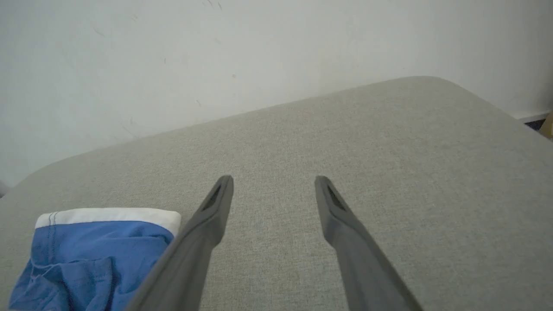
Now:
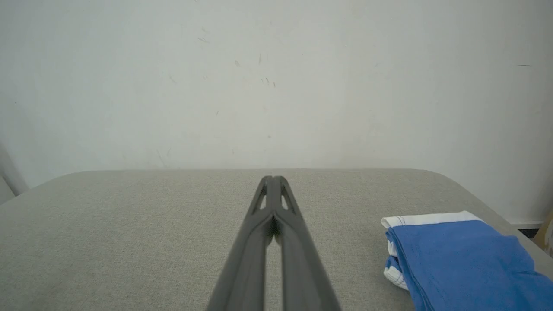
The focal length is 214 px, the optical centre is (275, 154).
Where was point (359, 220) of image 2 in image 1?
[338, 153]
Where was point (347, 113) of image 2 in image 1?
[317, 25]
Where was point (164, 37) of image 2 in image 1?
out of view
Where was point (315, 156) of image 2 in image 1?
[291, 87]
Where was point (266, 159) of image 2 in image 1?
[238, 103]
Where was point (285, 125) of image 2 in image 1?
[248, 57]
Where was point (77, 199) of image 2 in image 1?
[40, 196]
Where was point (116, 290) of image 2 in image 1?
hidden
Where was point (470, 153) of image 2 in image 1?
[469, 45]
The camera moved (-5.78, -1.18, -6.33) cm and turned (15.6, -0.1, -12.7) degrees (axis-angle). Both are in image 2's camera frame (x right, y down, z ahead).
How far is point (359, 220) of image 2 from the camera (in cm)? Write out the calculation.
In image 1: (338, 153)
Lens distortion: small
Corrected for the turn = (338, 153) rotated by (-15.6, 0.1, 12.7) degrees = (333, 227)
Parallax in x = 333 - 359 = -26 px
Pixels from centre = 333 - 275 = 58 px
Depth = (focal length * move right - pixels from centre * move ahead) / parallax = (214 * (-5.78) - 58 * (-6.33)) / (-26) = (-1236.92 - (-367.14)) / (-26) = -869.78 / (-26) = 33.5 cm
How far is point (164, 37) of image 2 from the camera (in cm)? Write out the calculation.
In image 1: out of view, so can't triangulate
Depth by eye ~ 56.9 cm
